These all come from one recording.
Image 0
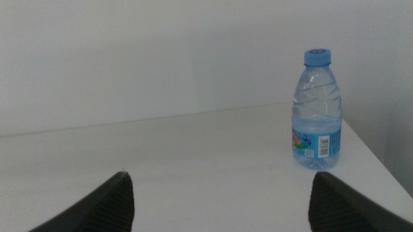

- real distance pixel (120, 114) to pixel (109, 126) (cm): 4.0
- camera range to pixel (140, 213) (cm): 38.4
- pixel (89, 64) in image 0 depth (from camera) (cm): 62.4
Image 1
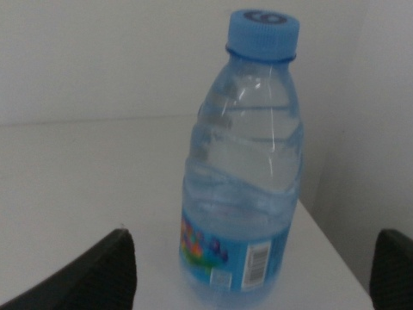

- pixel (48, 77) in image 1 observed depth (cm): 38.9
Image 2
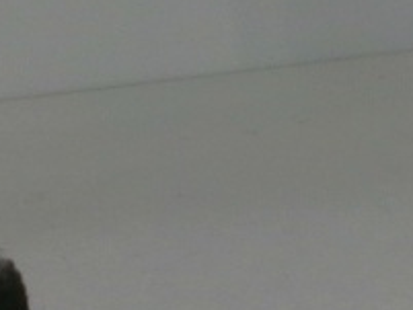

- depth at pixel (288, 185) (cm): 50.8
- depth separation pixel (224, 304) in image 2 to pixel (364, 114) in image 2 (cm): 14.1
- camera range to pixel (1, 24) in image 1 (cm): 35.2
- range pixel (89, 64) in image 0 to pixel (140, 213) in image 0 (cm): 37.4
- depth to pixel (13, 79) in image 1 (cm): 38.2
